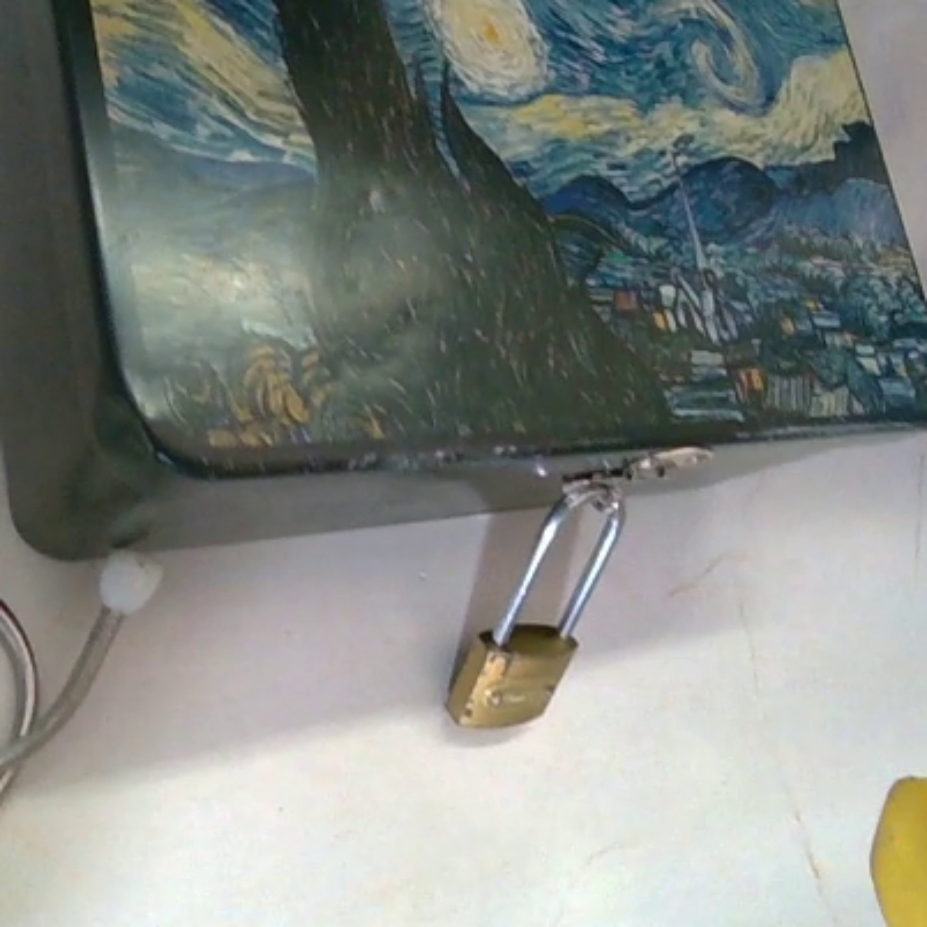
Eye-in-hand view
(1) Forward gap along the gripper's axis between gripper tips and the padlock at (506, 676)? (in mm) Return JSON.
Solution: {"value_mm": 120}
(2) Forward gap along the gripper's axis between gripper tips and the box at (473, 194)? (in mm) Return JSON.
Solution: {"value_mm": 110}
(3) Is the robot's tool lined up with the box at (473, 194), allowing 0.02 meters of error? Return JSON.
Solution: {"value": false}
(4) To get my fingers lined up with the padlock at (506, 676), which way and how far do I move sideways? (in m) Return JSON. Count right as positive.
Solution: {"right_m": 0.023}
